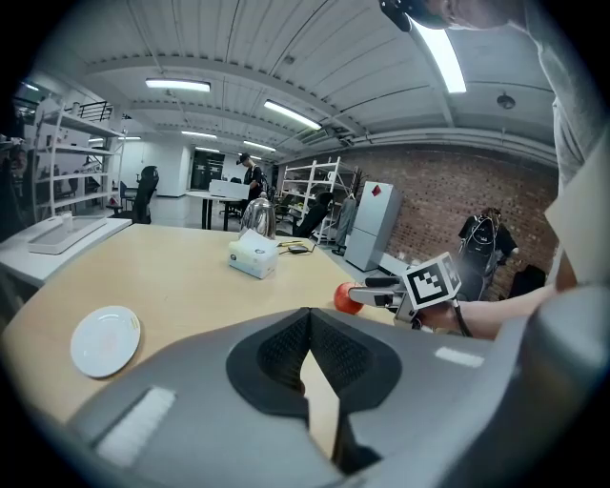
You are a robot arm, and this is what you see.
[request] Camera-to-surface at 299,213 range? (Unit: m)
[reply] Approximately 4.38 m.
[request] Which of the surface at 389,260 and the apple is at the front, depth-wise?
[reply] The apple.
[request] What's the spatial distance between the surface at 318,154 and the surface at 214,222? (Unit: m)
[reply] Approximately 3.59 m.
